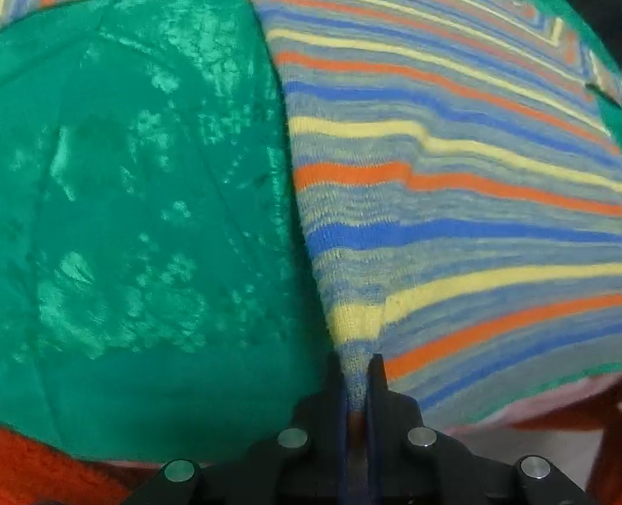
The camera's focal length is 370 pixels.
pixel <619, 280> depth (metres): 0.204
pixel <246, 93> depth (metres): 0.169
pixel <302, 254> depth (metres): 0.151
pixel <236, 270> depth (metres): 0.142
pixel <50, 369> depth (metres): 0.108
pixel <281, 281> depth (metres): 0.146
